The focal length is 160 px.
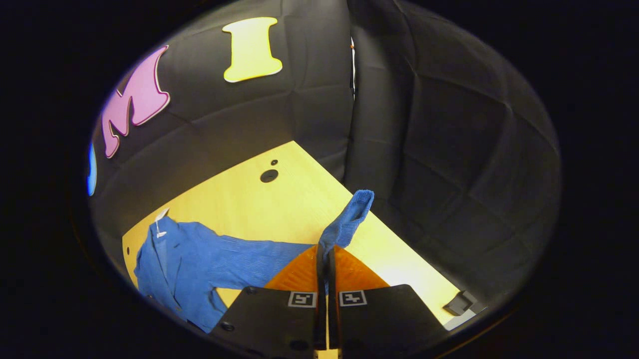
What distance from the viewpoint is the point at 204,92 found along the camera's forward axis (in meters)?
0.271

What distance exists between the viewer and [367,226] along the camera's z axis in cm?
29.4

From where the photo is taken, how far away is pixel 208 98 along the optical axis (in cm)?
29.5

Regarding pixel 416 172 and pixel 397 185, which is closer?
pixel 416 172

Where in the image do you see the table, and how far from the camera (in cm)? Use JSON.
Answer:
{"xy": [280, 204], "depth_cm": 36.7}

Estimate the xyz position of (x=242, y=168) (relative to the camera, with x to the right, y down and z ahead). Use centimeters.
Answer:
(-27.2, -5.9, 50.5)

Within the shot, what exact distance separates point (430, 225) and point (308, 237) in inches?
25.23

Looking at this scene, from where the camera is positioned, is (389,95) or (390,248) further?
(389,95)

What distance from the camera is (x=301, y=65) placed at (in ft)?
1.201

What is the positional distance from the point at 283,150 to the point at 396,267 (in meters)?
0.523

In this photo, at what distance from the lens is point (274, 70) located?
0.338 meters

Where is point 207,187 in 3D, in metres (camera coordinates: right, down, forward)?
(-0.391, 0.015, 0.451)

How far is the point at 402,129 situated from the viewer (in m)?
0.533

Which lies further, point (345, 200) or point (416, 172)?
point (416, 172)

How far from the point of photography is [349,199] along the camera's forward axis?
0.357m

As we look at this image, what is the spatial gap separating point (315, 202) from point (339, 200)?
5.6 cm

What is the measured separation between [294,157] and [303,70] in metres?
0.334

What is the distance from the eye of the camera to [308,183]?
413mm
